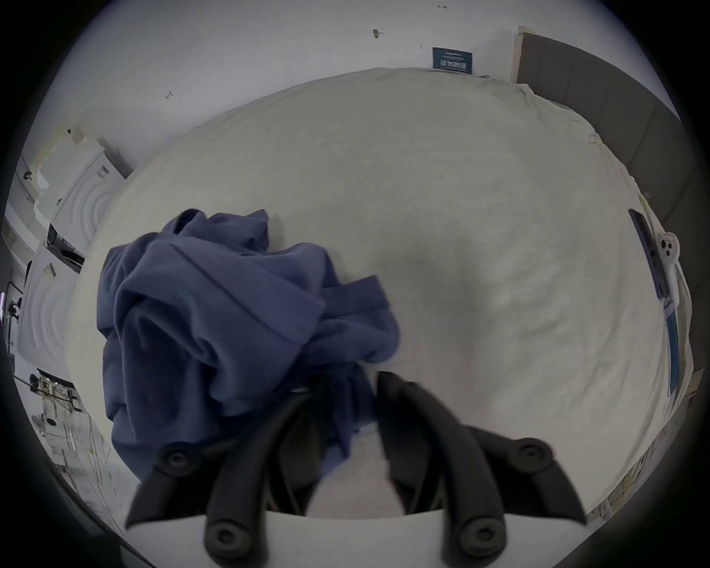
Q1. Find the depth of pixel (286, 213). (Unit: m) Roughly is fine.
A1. 0.19 m

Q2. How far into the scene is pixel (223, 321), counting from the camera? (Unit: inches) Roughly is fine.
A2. 3 in

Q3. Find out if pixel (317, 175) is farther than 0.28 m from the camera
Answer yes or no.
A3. no

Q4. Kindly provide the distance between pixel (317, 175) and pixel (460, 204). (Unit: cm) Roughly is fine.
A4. 15 cm

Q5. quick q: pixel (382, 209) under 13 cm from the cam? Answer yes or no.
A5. no

